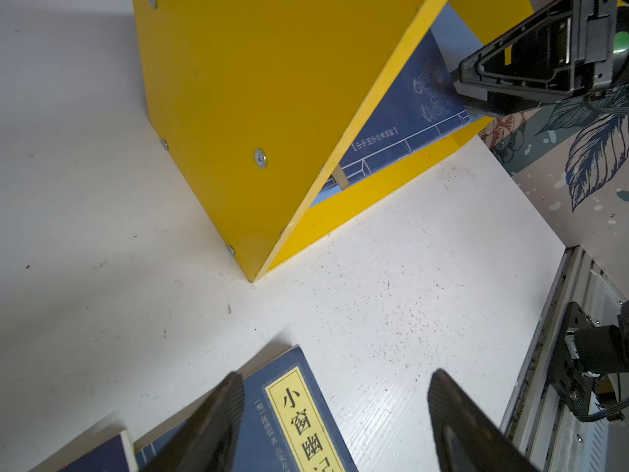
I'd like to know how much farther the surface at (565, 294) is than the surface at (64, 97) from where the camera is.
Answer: about 7.9 in
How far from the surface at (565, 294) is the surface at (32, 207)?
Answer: about 30.0 in
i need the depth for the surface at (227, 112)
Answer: about 6.5 in
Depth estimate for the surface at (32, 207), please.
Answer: about 9.1 in
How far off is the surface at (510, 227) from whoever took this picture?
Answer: about 19.9 in
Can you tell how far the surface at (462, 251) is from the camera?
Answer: about 16.3 in
